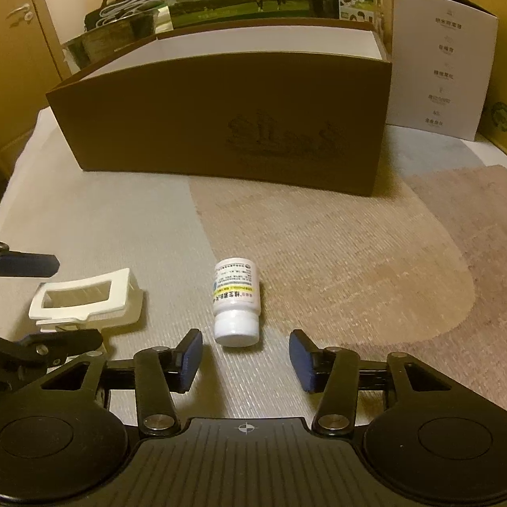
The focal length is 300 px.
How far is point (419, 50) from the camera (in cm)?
22.0
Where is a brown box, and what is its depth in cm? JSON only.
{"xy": [278, 116], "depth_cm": 20.1}
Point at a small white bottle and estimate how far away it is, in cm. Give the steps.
Location: (236, 284)
Endpoints: (236, 257), (236, 347)
Apparent size = 347 - 257 = 90 px
True size ≈ 5.3 cm
Distance from the camera = focal length × true size / apparent size = 300 × 5.3 / 90 = 17.7 cm
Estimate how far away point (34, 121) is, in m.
1.339
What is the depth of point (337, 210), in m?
0.228
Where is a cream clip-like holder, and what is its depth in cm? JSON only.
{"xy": [108, 299], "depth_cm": 17.1}
